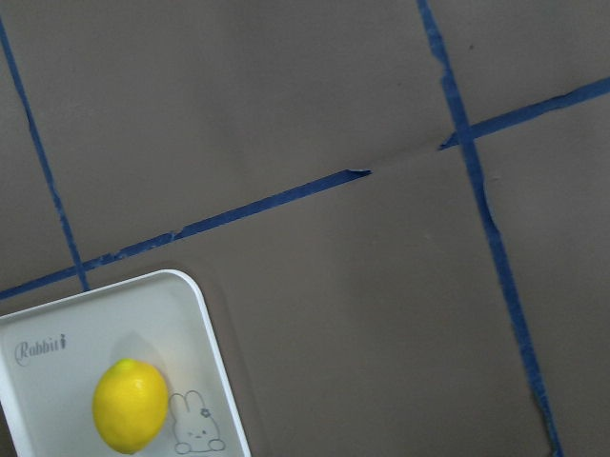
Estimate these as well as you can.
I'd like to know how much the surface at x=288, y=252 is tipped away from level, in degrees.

0°

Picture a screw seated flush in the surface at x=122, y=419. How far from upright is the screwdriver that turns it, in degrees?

19°

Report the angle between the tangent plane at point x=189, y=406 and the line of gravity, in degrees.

88°

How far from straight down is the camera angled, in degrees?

21°

